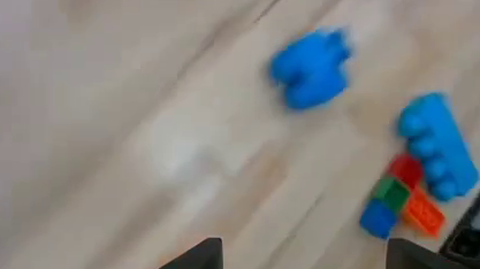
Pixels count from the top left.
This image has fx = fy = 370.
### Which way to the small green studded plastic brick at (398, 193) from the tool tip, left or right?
It's right for the small green studded plastic brick at (398, 193).

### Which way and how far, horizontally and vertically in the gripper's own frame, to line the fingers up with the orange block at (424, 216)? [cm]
To center the orange block at (424, 216) on the tool axis, the gripper moves 17.0 centimetres right and 12.9 centimetres down.

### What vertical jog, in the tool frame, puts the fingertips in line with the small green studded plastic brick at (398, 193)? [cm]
The gripper's vertical error to the small green studded plastic brick at (398, 193), expressed in its own frame, is 9.7 centimetres down.

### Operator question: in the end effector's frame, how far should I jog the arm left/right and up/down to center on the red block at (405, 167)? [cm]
To line the gripper up with the red block at (405, 167) in its own frame, it should move 14.2 centimetres right and 7.0 centimetres down.

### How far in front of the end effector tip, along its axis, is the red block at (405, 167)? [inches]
12.5 inches.

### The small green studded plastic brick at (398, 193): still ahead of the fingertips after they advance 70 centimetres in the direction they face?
No.

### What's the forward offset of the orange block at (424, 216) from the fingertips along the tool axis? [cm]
I'd say 31.0 centimetres.

